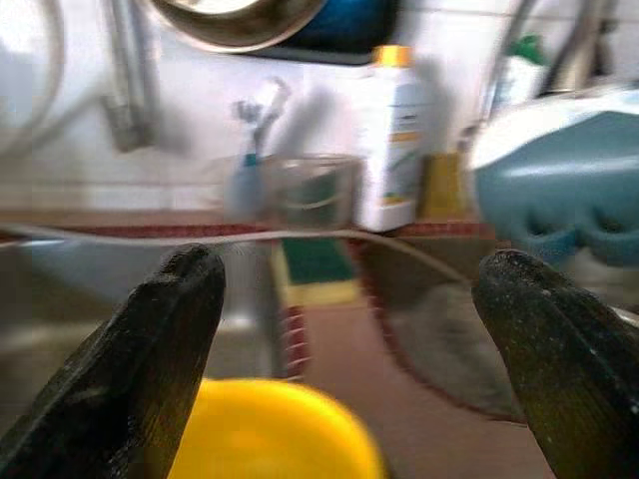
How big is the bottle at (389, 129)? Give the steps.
Actual size ≈ 21.9 cm
Edges: (389, 46), (391, 228)
Size in pixels = √((391 − 389)² + (228 − 46)²) = 182 px
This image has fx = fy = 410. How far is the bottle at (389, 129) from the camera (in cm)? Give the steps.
Distance = focal length × actual size / size in pixels = 410 × 21.9 / 182 = 49.3 cm
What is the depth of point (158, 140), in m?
0.541
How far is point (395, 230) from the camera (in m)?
0.540
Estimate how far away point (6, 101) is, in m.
0.499
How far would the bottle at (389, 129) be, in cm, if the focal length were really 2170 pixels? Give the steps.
Distance = focal length × actual size / size in pixels = 2170 × 21.9 / 182 = 261.1 cm
